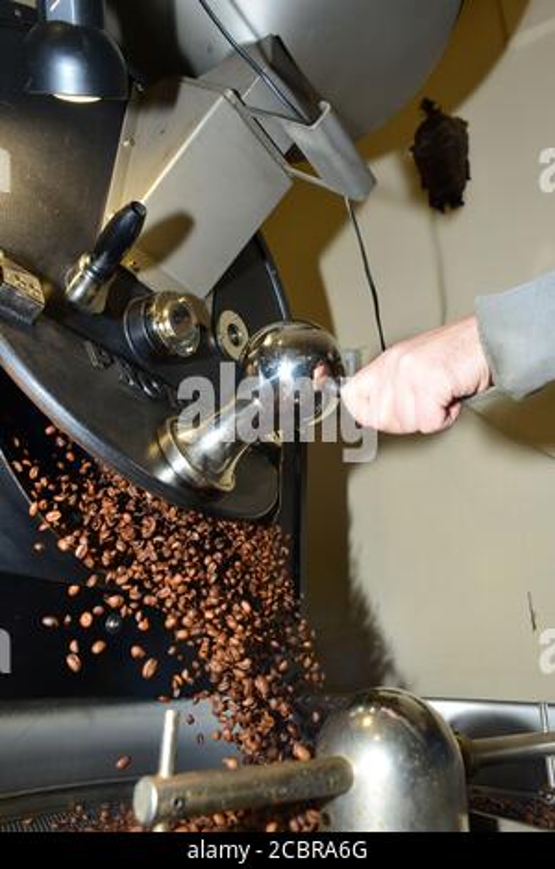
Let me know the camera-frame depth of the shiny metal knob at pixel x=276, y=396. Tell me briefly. Close to 1.141 m.
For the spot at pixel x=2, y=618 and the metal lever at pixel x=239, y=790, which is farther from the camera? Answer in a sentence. The spot at pixel x=2, y=618 is further.
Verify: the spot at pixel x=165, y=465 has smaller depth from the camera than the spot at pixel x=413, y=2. Yes
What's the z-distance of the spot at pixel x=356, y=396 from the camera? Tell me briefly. Roughly 1.188 m from the viewpoint.
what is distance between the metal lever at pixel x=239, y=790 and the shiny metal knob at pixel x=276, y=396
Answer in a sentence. It comes to 0.404 m.
